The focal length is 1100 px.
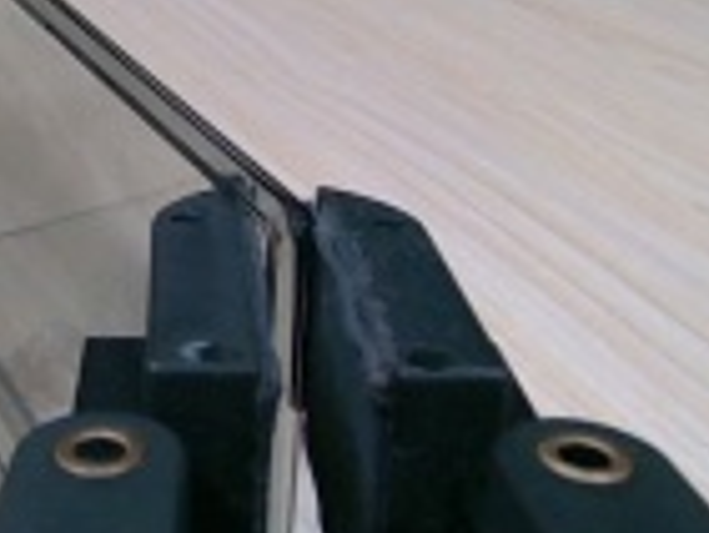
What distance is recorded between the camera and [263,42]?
0.475m

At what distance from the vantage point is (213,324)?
8.0cm

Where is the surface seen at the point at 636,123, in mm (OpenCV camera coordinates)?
(104, -55, 435)

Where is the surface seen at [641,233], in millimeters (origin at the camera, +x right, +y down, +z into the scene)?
(92, -12, 381)

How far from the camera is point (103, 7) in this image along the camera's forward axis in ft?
1.643

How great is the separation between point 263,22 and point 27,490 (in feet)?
1.466

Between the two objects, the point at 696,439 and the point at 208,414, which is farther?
the point at 696,439

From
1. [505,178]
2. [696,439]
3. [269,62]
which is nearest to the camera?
[696,439]

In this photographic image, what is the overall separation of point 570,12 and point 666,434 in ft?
0.826

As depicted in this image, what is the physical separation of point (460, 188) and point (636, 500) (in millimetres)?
331

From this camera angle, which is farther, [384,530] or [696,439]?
[696,439]

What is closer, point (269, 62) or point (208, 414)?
point (208, 414)

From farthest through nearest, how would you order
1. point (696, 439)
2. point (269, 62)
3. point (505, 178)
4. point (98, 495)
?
point (269, 62) → point (505, 178) → point (696, 439) → point (98, 495)

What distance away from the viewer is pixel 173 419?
74 mm

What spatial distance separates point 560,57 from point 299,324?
40.4 cm

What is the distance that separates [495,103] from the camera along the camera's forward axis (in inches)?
17.49

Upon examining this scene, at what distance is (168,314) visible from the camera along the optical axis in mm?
81

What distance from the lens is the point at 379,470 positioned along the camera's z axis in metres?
0.076

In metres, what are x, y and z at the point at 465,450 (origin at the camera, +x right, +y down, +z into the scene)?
(0.007, 0.012, 0.076)

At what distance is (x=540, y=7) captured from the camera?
20.16 inches

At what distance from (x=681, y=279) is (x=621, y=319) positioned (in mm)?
31

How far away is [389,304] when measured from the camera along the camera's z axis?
0.083 metres

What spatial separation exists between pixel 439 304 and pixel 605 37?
432 mm
